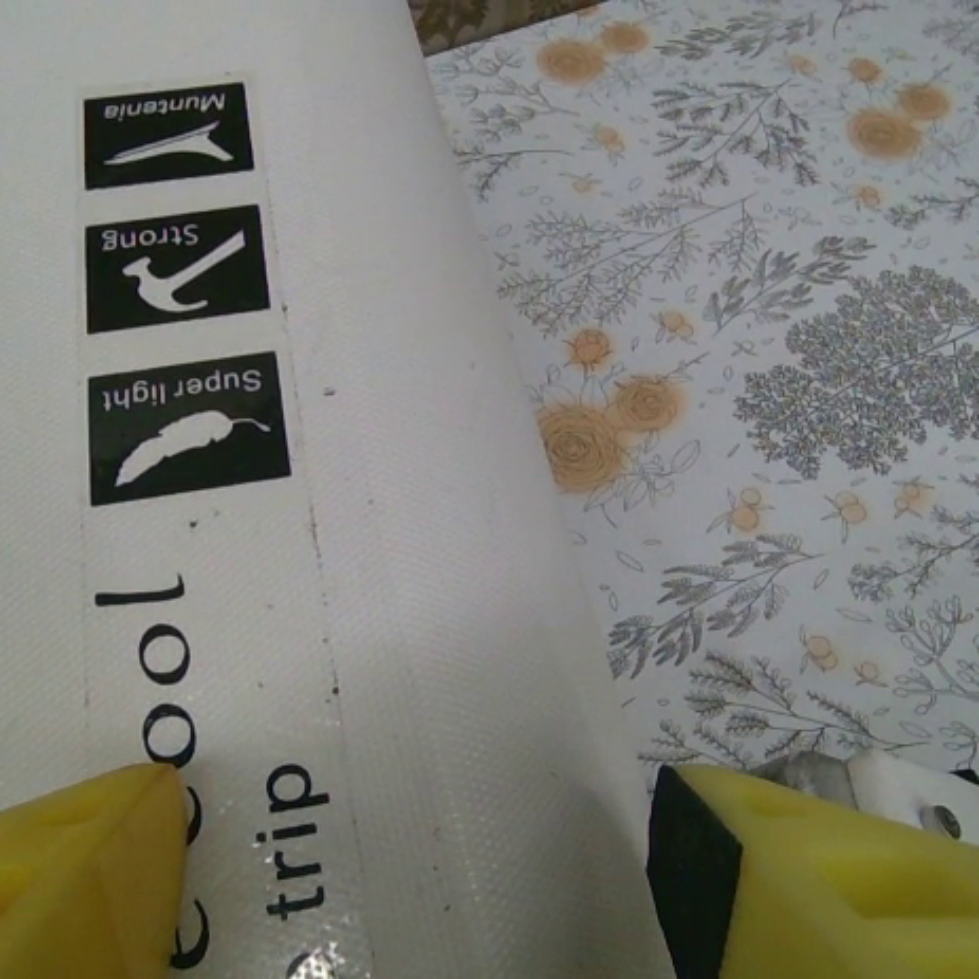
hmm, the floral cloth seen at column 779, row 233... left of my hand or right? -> right
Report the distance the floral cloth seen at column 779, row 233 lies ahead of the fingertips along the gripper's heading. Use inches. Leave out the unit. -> 14.8
